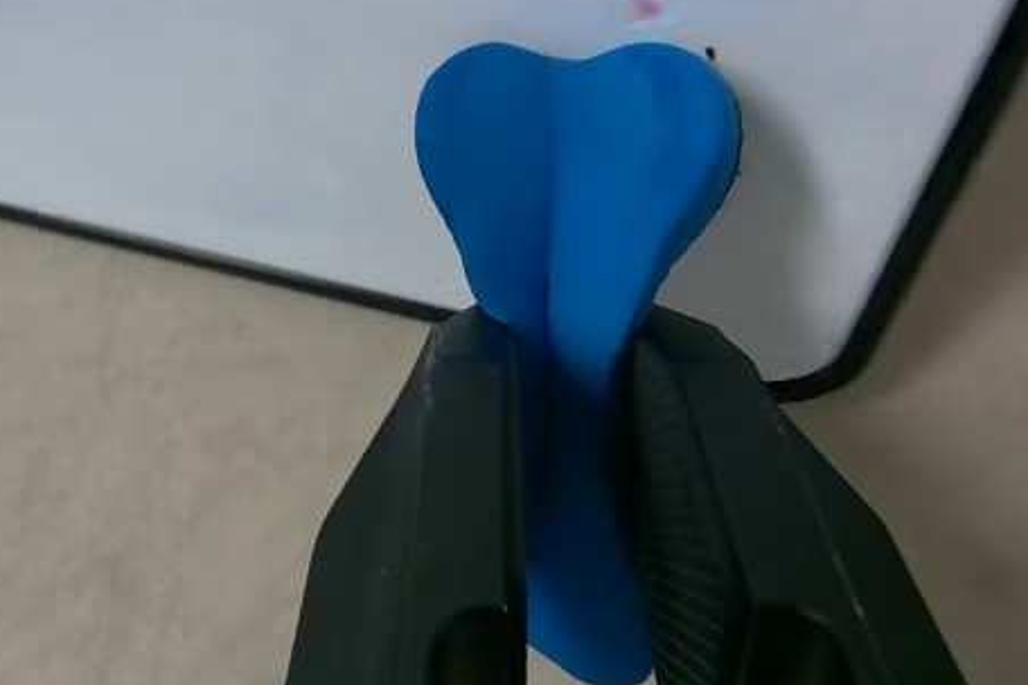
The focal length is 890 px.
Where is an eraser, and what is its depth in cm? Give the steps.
Location: (580, 217)
Opposite edges: (578, 59), (578, 677)
Span in pixels = 677 − 59 = 618 px
Physical span ≈ 6.7 cm
Depth = focal length × physical span ÷ span in pixels = 890 × 6.7 ÷ 618 = 9.6 cm
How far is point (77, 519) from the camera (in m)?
0.14
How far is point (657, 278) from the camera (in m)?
0.09
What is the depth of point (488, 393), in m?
0.07
